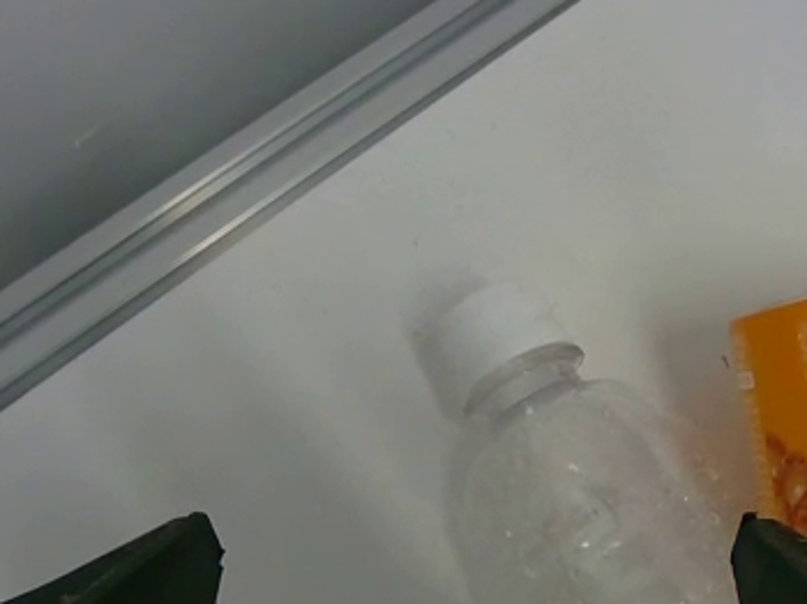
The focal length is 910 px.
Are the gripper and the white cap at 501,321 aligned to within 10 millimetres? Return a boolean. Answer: false
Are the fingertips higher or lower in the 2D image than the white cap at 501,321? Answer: lower
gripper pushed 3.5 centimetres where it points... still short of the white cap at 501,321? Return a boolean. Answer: true
